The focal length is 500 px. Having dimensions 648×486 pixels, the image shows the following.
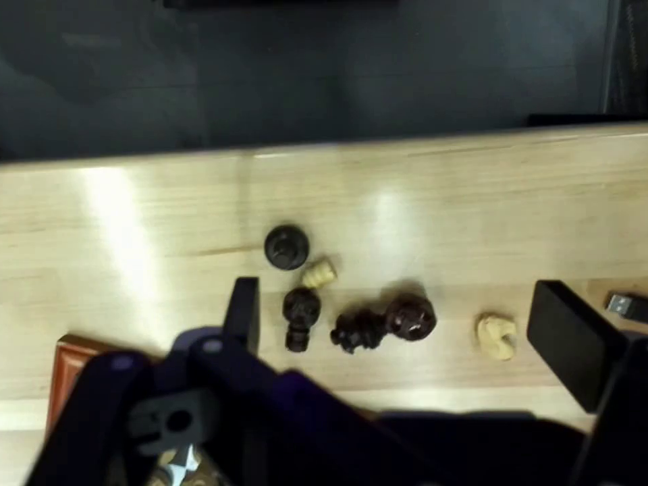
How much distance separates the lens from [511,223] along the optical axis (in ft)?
1.09

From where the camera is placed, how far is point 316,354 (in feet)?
1.17

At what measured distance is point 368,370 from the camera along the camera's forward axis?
35.9 centimetres

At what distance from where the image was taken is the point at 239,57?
1.24 m

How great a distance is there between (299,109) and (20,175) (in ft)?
3.29

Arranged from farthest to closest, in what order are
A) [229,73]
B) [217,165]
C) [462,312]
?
[229,73] → [462,312] → [217,165]

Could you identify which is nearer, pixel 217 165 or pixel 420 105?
pixel 217 165

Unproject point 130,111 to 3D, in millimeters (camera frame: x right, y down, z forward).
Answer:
(-505, -344, 1274)

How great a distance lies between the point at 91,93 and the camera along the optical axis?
1.26 metres

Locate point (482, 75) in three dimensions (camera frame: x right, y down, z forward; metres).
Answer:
(0.395, -0.420, 1.257)

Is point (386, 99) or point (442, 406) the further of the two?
point (386, 99)

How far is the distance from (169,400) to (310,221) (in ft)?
0.76

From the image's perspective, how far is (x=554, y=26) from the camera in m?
1.23

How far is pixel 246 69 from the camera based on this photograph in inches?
49.18

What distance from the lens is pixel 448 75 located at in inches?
49.44

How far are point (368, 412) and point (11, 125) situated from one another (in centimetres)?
133.1

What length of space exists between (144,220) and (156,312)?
0.07 meters
